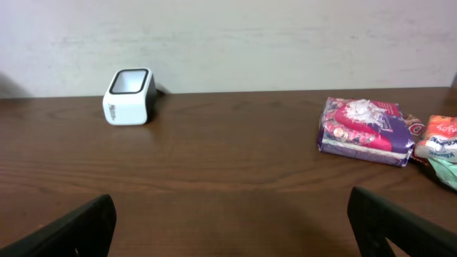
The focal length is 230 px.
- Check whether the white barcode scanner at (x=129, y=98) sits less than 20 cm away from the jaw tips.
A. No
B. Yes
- A. No
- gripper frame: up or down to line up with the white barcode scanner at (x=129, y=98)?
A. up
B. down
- B. down
